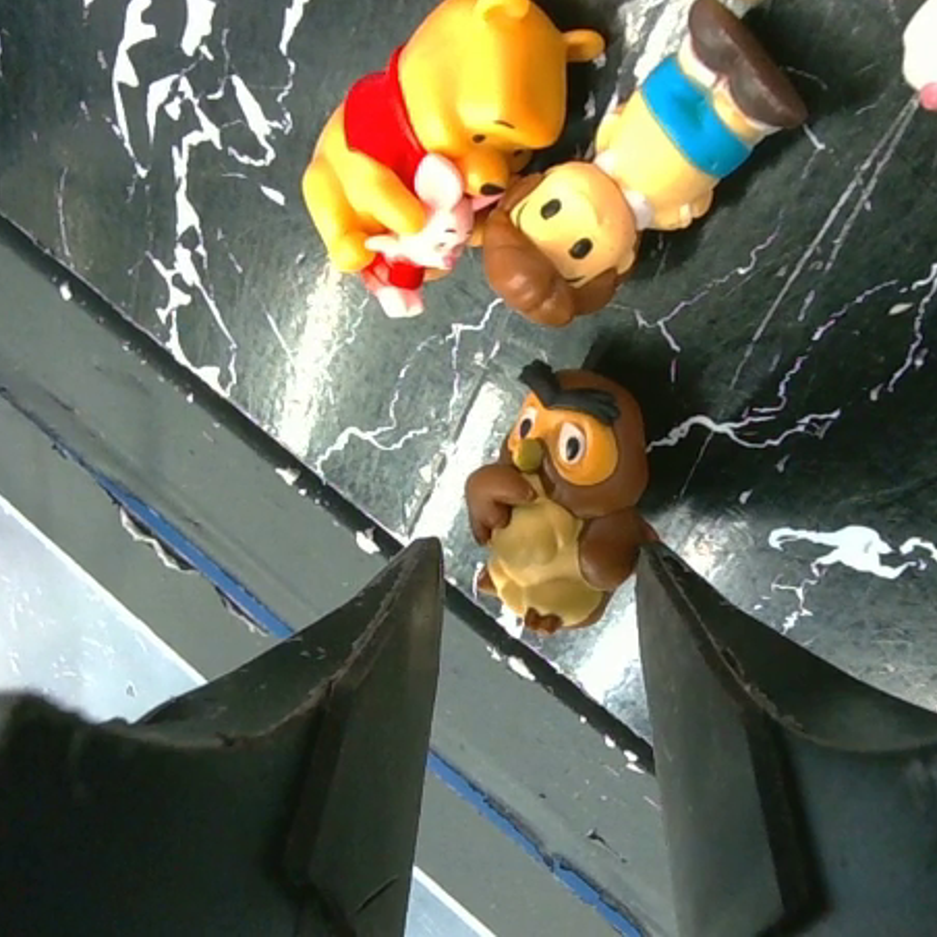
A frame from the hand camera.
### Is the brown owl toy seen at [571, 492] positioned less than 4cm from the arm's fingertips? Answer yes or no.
Yes

